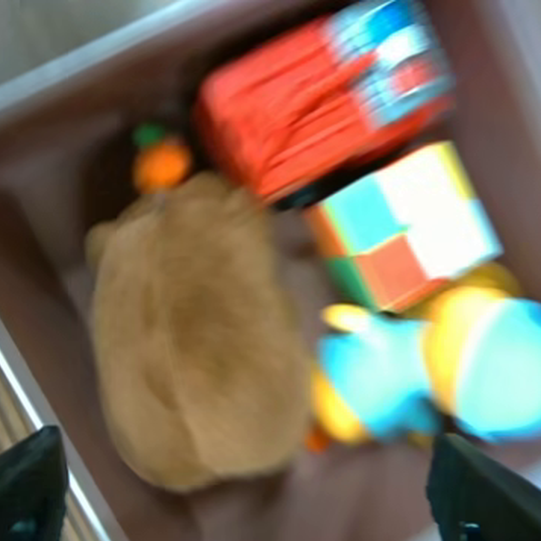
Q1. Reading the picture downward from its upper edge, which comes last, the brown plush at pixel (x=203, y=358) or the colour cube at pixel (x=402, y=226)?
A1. The brown plush

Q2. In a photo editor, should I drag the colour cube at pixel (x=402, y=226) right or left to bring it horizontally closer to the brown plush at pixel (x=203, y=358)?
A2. Left

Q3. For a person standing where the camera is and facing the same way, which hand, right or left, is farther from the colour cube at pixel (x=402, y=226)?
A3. Left

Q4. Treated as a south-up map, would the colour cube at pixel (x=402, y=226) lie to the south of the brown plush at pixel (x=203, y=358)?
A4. Yes

